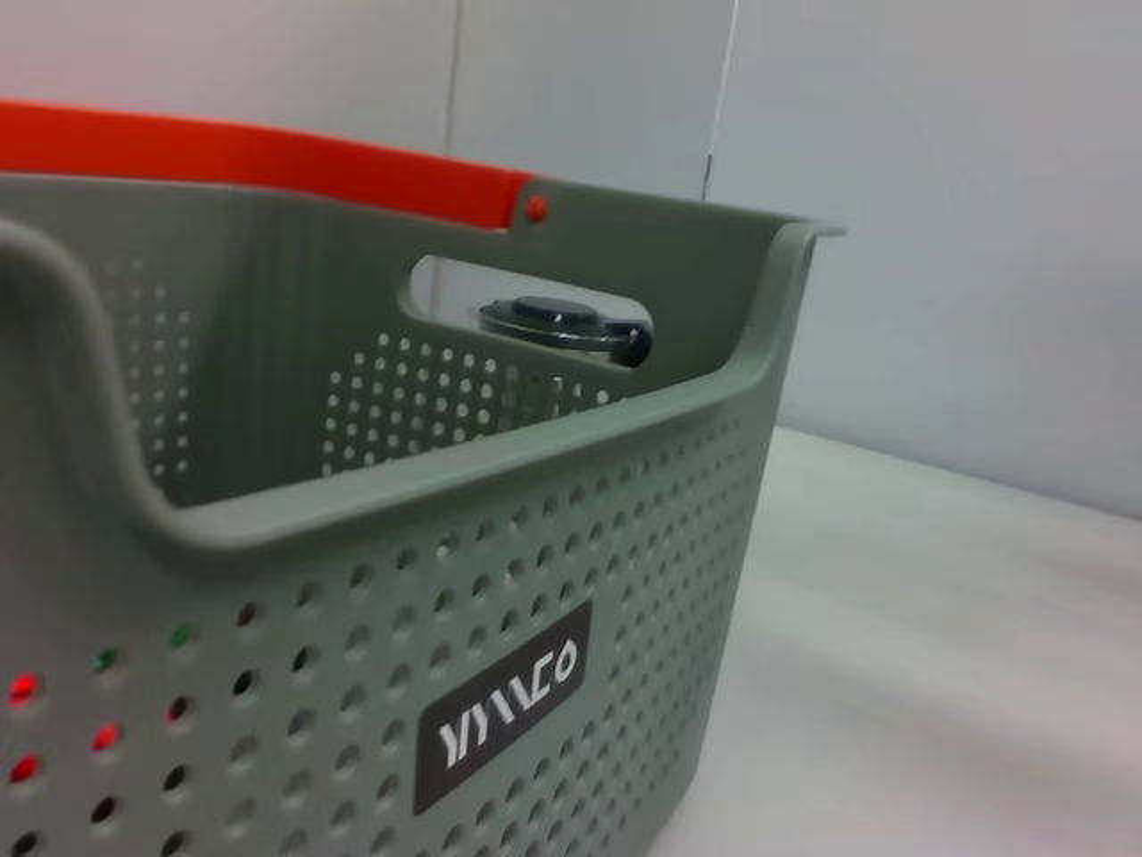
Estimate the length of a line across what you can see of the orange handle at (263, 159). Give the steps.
Physical span ≈ 2.3 cm
Opposite edges: (260, 187), (267, 128)
Span in the image = √((267 − 260)² + (187 − 128)²) = 59 px
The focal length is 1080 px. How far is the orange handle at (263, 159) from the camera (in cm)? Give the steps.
Distance from the camera = focal length × physical span / span in the image = 1080 × 2.3 / 59 = 42.1 cm
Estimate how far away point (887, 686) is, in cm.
47.2
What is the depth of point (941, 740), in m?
0.435
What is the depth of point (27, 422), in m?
0.110
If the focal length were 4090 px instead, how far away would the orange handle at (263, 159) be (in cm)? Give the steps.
Distance from the camera = focal length × physical span / span in the image = 4090 × 2.3 / 59 = 159.4 cm
